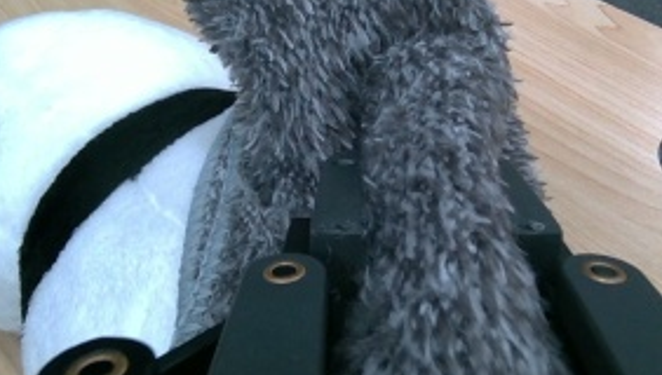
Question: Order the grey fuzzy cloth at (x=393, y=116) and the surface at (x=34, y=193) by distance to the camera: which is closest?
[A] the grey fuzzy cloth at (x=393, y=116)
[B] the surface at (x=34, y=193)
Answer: A

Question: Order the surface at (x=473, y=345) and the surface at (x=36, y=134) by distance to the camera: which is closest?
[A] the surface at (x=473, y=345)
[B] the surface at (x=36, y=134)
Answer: A

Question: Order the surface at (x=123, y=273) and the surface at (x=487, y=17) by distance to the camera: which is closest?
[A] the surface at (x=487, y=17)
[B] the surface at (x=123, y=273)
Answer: A

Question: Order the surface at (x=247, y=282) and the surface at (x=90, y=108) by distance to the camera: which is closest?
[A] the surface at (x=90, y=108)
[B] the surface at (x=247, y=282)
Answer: B

